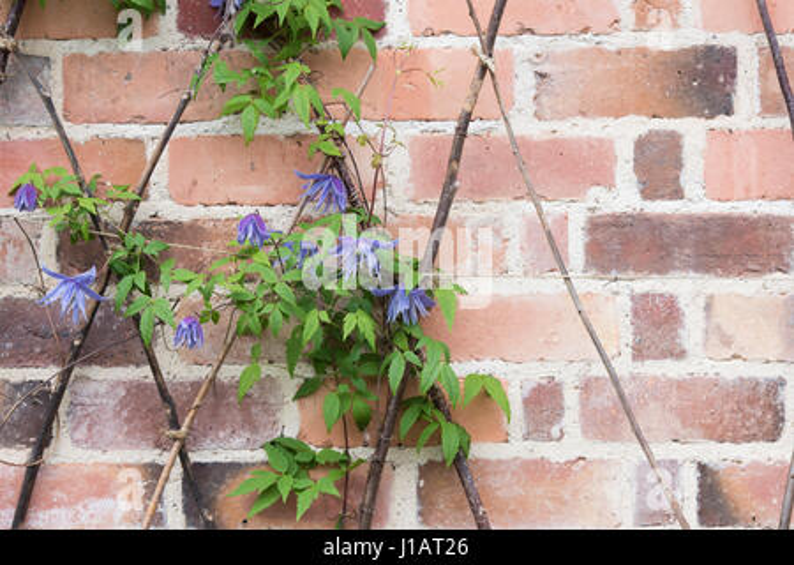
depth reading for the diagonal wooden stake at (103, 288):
1.43 meters.
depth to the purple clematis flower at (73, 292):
1.36 meters.
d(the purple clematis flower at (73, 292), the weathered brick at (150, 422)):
0.16 meters.
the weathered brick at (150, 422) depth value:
1.42 meters.
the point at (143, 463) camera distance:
1.42 meters.
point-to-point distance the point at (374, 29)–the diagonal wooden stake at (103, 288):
0.38 meters.
